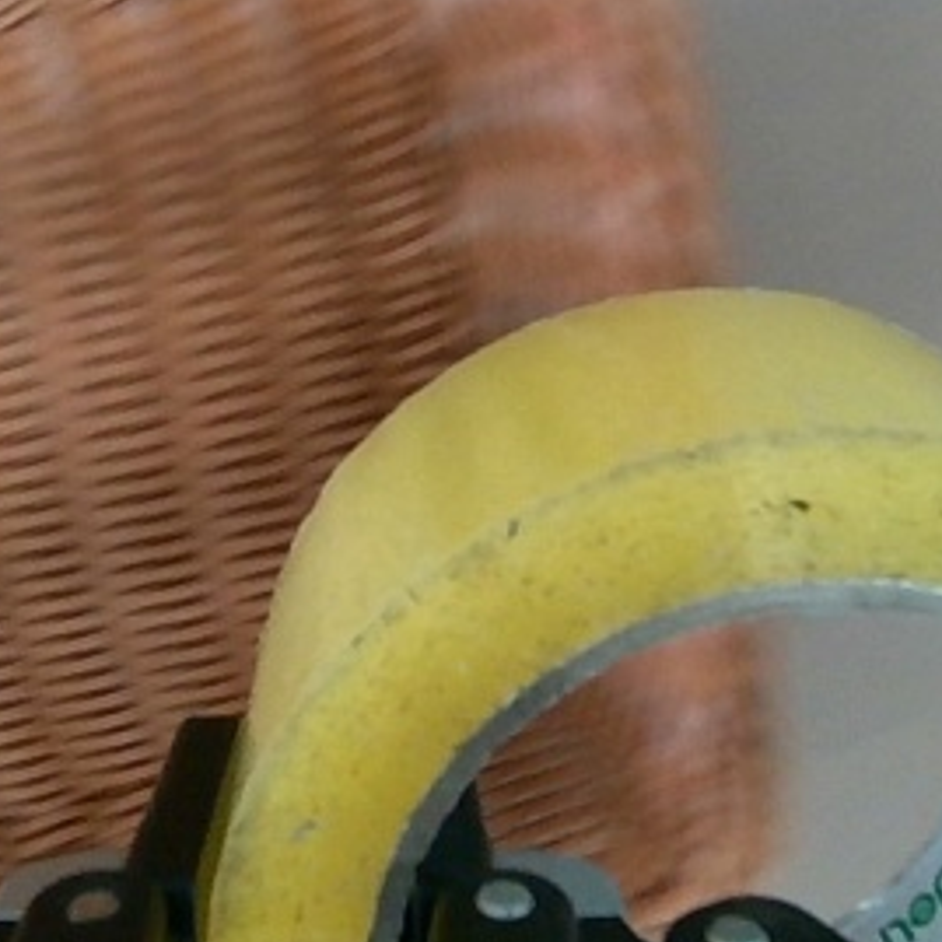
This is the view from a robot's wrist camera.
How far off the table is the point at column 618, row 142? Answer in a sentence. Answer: Its height is 61 millimetres.
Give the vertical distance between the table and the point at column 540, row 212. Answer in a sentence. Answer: It's 42 millimetres up.
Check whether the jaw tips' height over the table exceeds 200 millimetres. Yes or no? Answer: No
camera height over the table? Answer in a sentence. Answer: The camera is at 278 millimetres.
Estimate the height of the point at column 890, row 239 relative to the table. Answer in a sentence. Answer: Its height is 0 millimetres.
